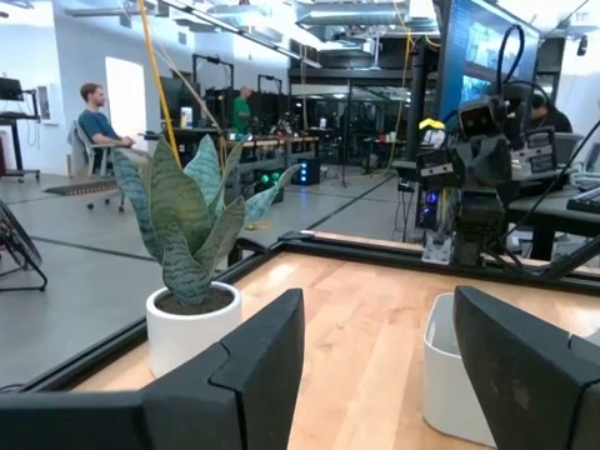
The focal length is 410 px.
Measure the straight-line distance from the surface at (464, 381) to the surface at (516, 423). 276 millimetres
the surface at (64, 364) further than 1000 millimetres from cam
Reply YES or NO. NO
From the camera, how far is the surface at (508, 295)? 643 millimetres
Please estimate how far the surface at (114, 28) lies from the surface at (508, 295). 5852 millimetres
